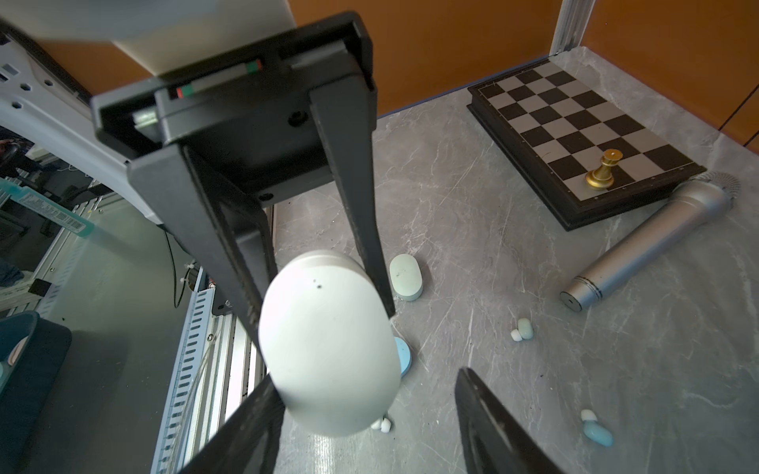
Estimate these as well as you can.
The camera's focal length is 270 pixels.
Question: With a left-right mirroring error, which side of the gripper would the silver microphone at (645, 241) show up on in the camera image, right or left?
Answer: left

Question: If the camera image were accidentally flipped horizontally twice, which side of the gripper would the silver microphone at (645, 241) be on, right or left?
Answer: right

